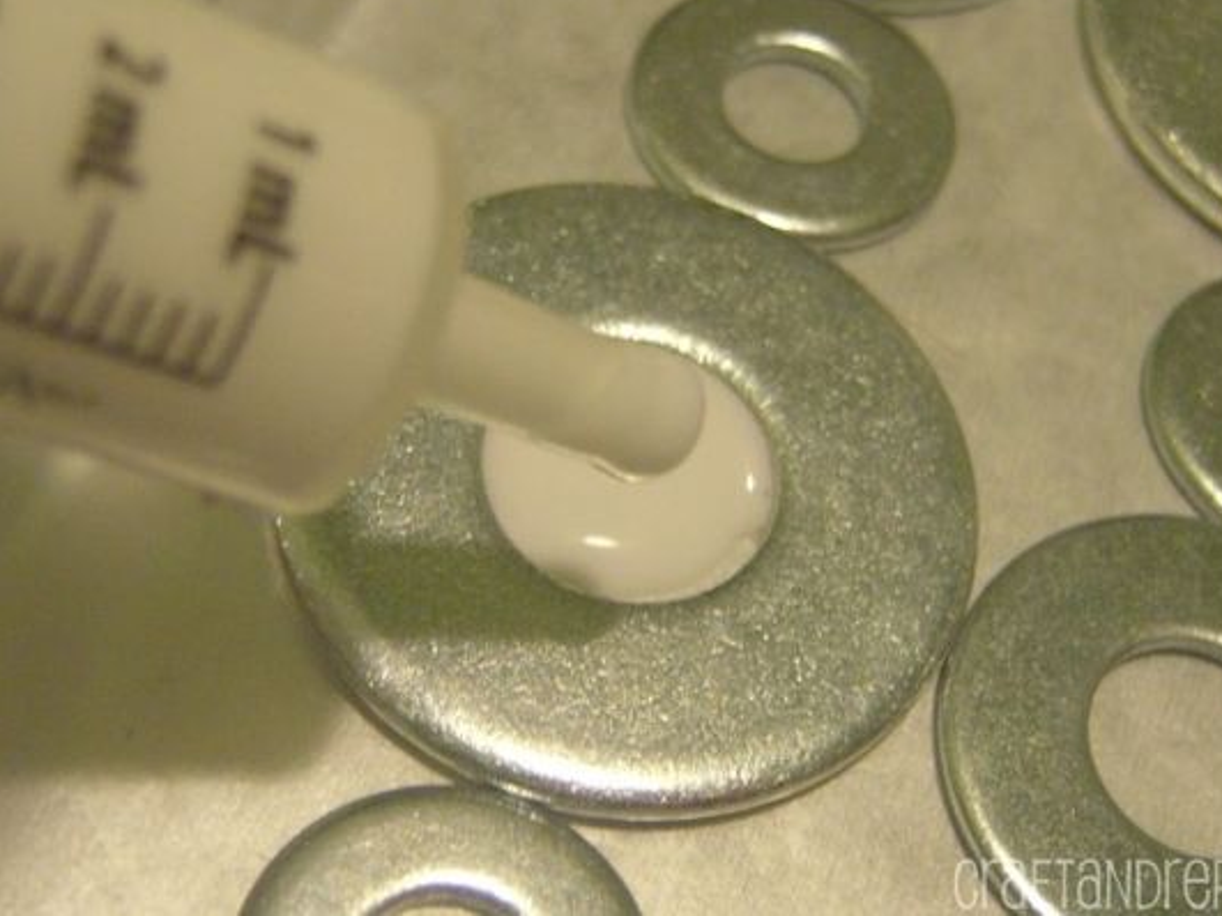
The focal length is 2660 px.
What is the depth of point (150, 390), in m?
0.095
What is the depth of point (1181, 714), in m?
0.132
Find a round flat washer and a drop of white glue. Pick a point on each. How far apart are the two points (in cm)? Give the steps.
Round flat washer: pixel (707, 650), depth ~ 12.6 cm
Drop of white glue: pixel (638, 509), depth ~ 12.7 cm
Offset across the image ~ 0.7 cm
Depth offset = 12.7 - 12.6 = 0.1 cm
Distance = sqrt(offset across the image**2 + depth offset**2) = sqrt(0.7**2 + 0.1**2) = 0.7 cm
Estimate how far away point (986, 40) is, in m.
0.154
